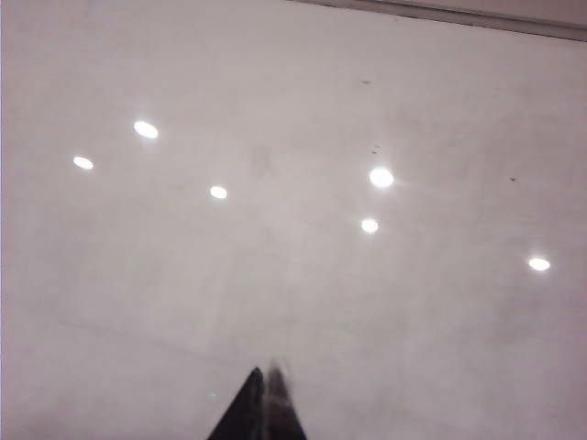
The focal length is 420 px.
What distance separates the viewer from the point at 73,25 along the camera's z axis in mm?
463

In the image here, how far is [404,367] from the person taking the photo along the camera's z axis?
1.192 ft

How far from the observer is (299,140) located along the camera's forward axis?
41.7cm

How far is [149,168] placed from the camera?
42.3 cm

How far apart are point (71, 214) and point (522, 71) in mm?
469

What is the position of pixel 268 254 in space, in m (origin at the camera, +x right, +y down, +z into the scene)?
(-0.029, 0.034, 0.395)

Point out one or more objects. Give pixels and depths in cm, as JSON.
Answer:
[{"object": "glossy whiteboard", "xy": [294, 228], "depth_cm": 39.8}]

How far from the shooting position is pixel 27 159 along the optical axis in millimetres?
434

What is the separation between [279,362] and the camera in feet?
1.225

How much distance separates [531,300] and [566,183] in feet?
0.371

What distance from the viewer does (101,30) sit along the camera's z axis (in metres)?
0.460

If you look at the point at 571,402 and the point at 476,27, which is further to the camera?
the point at 476,27

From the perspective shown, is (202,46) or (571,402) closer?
(571,402)

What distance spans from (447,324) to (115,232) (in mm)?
323

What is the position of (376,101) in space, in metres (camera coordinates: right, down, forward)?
(0.078, -0.118, 0.419)

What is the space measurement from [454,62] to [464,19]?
50mm

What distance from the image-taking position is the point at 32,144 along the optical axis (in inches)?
17.21
